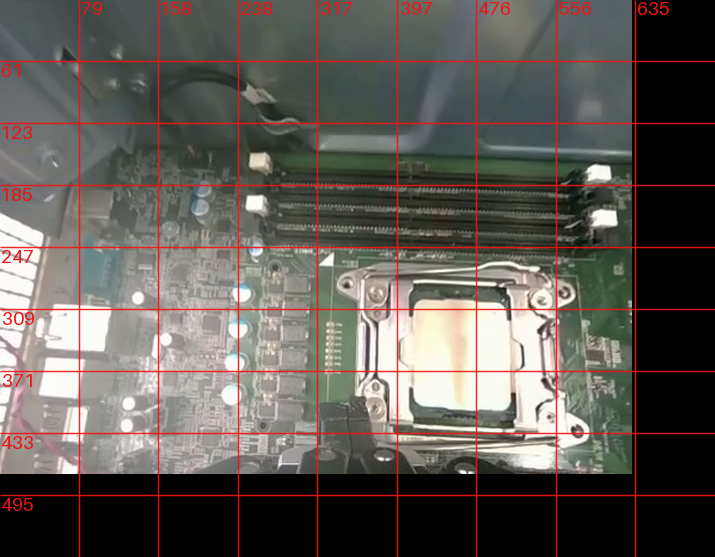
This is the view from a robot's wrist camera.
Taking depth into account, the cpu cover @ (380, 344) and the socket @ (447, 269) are 4.4 centimetres apart.
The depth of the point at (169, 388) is 19.8 centimetres.
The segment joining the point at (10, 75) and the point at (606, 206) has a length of 21.9 centimetres.
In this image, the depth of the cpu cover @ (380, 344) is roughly 19.5 centimetres.
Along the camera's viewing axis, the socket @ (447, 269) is 20.5 centimetres out.
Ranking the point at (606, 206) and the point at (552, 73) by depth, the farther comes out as the point at (606, 206).
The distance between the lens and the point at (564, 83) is 16.9 centimetres.
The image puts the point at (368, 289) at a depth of 20.2 centimetres.
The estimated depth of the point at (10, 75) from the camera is 12.7 centimetres.
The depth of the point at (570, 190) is 21.1 centimetres.
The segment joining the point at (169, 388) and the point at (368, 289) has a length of 9.3 centimetres.
